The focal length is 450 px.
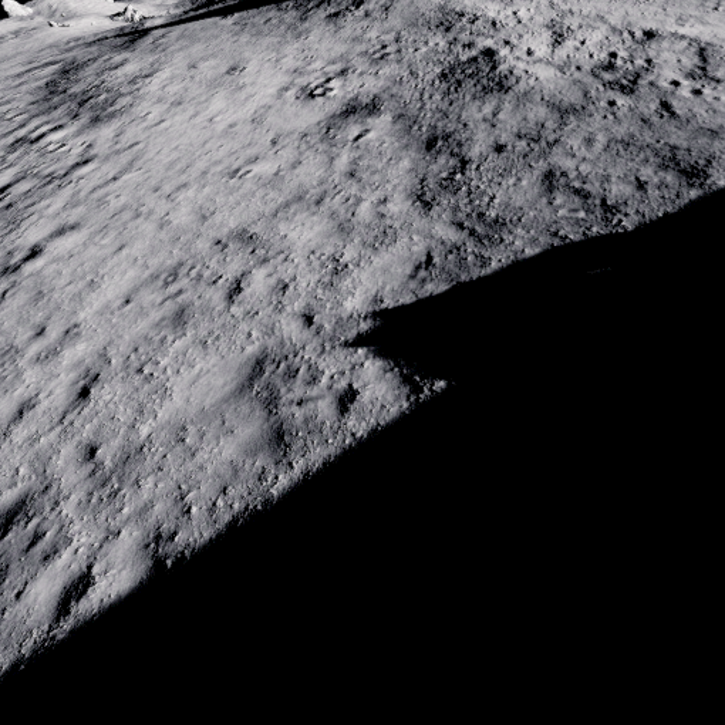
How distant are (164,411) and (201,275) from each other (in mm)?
3875

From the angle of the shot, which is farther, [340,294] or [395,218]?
[395,218]

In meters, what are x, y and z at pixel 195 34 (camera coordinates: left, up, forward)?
(9.62, 19.11, 27.07)

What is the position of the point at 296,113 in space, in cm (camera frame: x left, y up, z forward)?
(230, 891, 1635)

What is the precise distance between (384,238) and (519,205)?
3197mm

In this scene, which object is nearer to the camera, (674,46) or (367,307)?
(367,307)

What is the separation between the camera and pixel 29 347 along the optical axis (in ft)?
31.9

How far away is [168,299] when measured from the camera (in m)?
10.1

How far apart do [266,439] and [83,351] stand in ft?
16.1

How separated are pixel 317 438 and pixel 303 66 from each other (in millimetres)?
19303

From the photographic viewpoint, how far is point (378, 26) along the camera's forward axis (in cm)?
2224

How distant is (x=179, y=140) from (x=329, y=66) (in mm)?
7640

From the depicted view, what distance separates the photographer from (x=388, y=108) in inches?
607

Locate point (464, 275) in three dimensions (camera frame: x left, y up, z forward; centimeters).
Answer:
(-201, 172, 877)

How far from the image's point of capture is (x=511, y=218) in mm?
9872

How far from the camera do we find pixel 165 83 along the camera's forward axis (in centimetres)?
2103

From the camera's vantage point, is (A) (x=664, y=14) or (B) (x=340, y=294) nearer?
(B) (x=340, y=294)

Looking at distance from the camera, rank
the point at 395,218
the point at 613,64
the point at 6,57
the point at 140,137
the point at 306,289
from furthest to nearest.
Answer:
the point at 6,57 → the point at 140,137 → the point at 613,64 → the point at 395,218 → the point at 306,289

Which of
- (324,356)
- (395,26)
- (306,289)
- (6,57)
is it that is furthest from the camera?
(6,57)

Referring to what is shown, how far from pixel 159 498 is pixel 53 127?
19396mm

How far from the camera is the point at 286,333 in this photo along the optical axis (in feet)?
28.3

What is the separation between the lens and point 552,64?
52.2 ft

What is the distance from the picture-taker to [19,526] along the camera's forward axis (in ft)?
22.2
